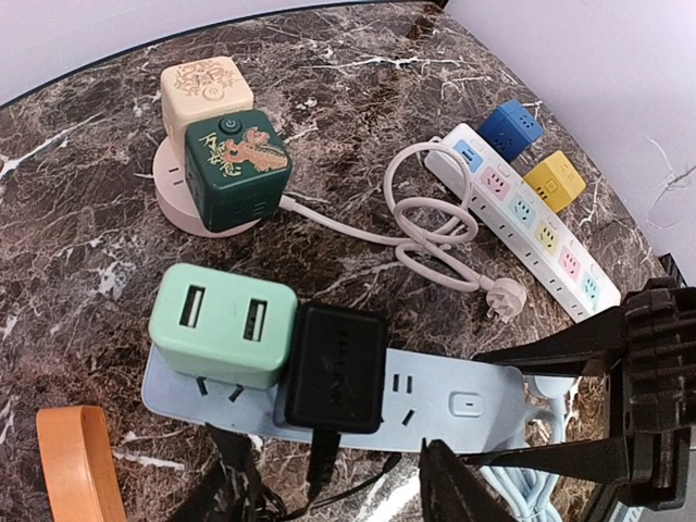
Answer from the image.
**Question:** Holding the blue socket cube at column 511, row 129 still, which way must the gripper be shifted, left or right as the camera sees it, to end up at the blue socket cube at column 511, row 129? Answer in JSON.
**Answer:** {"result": "right"}

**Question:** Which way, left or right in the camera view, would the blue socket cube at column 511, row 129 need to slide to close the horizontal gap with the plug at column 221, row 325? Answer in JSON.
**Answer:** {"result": "left"}

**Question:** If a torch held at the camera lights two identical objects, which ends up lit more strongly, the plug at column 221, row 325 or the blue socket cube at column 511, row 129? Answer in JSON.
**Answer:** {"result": "the plug"}

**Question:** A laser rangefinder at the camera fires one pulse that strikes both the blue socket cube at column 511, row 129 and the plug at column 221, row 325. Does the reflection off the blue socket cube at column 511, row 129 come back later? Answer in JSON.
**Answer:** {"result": "yes"}

